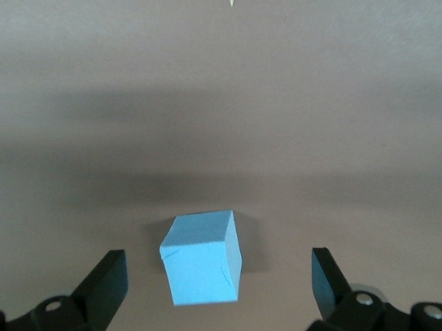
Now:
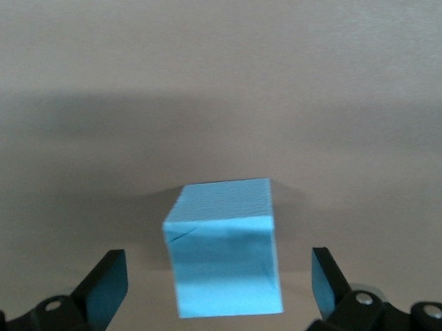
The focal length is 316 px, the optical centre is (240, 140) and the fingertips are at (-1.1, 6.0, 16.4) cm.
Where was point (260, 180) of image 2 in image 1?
[225, 212]
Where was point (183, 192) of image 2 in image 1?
[174, 222]
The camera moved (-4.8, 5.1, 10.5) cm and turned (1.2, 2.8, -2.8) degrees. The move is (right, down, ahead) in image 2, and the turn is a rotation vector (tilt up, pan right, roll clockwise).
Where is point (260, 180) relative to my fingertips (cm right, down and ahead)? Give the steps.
Same point in image 1: (225, 212)
Lens distortion: small
With the camera's turn undone = (225, 212) rotated by (-1.2, -2.8, 2.8) degrees = (206, 218)
Shift in x = 206 - 260 = -54 px
Pixels from centre = 206 - 240 = -34 px
Depth = (focal length · move right - pixels from centre · move ahead) / shift = (316 · (-4.8) - (-34) · 10.5) / (-54) = (-1516.8 - (-357)) / (-54) = -1159.8 / (-54) = 21.5 cm
Right of the camera = (x - centre x) · depth / focal length = (260 - 240) · 21.5 / 316 = 1.4 cm
Down from the camera = (y - centre y) · depth / focal length = (180 - 140) · 21.5 / 316 = 2.7 cm
From the fingertips = (right, down, depth) - fingertips = (1.4, 2.7, 21.5) - (-1.1, 6.0, 16.4) = (2.5, -3.3, 5.1) cm
Is that point where the fingertips would close? no
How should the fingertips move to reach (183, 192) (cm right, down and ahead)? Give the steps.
Same point in image 1: (174, 222)
Lens distortion: small
With the camera's turn undone = (174, 222) rotated by (-1.2, -2.8, 2.8) degrees = (153, 226)
Shift in y = 226 - 192 = 34 px
Pixels from centre = 226 - 140 = 86 px
Depth = (focal length · move down - pixels from centre · move ahead) / shift = (316 · 5.1 - 86 · 10.5) / 34 = (1611.6 - 903) / 34 = 708.6 / 34 = 20.8 cm
Right of the camera = (x - centre x) · depth / focal length = (183 - 240) · 20.8 / 316 = -3.8 cm
Down from the camera = (y - centre y) · depth / focal length = (192 - 140) · 20.8 / 316 = 3.4 cm
From the fingertips = (right, down, depth) - fingertips = (-3.8, 3.4, 20.8) - (-1.1, 6.0, 16.4) = (-2.7, -2.6, 4.4) cm
Is that point where the fingertips would close? no
